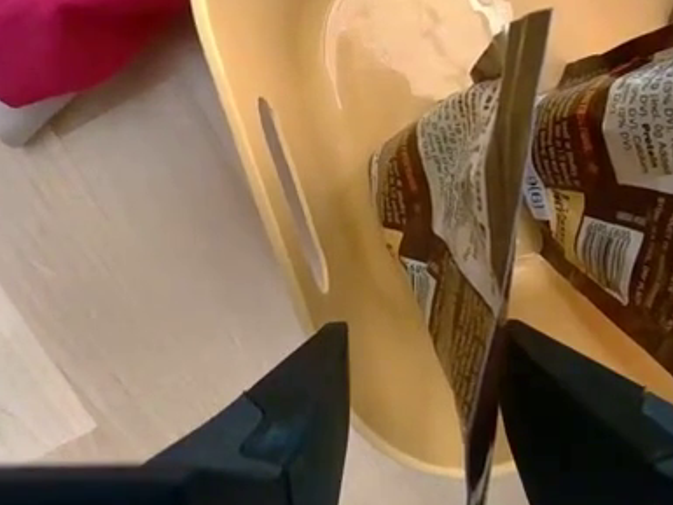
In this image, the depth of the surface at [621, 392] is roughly 7.3 cm.
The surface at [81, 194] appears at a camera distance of 19.9 cm.
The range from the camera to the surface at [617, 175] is 14.0 cm.
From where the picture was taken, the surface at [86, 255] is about 20.4 cm away.
